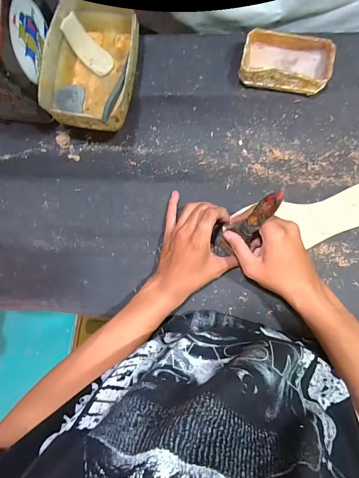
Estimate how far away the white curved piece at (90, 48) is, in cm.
49.0
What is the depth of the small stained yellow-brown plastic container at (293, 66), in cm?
46.2
